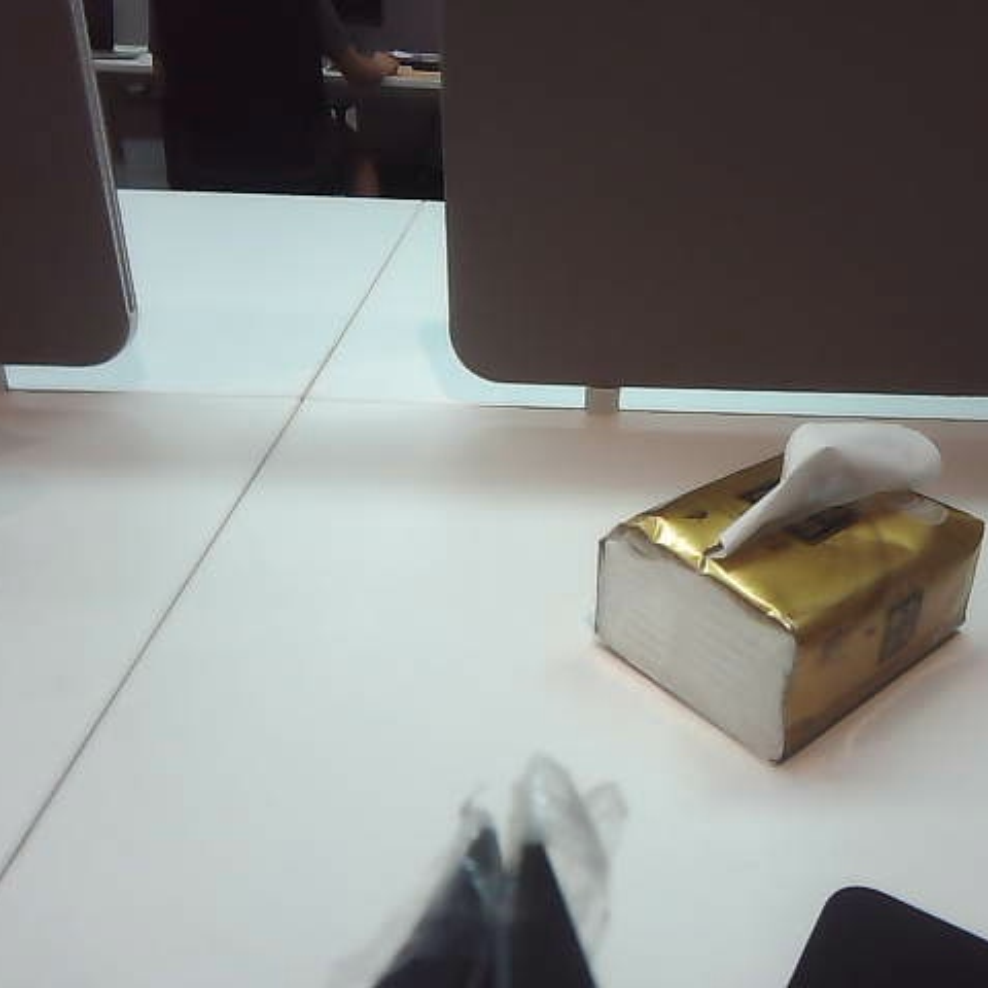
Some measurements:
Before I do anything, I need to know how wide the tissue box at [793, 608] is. 13.6 cm
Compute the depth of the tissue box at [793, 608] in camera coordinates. 32.7 cm
